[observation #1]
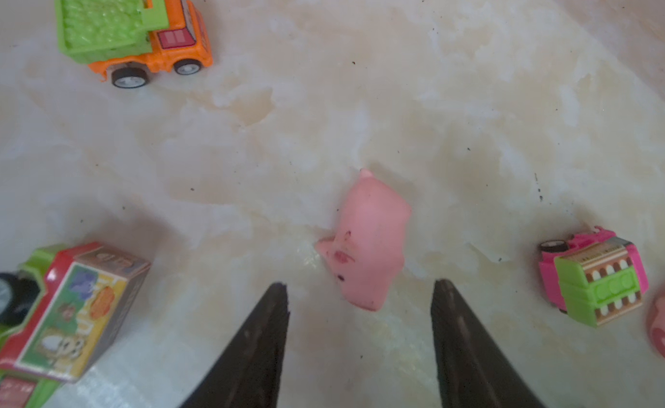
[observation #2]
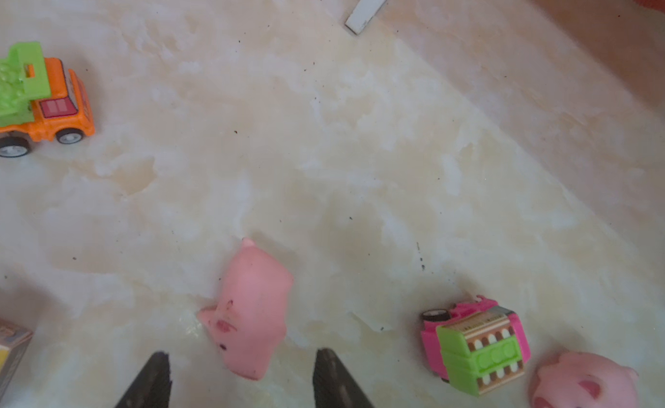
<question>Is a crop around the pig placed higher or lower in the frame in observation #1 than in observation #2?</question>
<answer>Higher.</answer>
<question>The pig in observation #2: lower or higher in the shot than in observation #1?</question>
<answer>Lower.</answer>
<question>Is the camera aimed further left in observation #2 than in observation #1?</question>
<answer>No.</answer>
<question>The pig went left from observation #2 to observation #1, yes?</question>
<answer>No.</answer>
